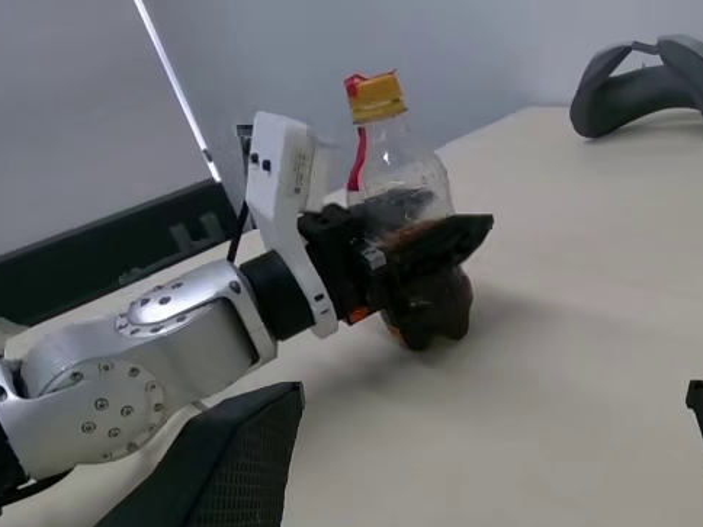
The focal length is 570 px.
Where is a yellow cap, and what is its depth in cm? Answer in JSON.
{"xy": [376, 97], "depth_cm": 31.1}
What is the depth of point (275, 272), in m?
0.305
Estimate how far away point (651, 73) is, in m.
0.633
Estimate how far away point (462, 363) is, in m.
0.371
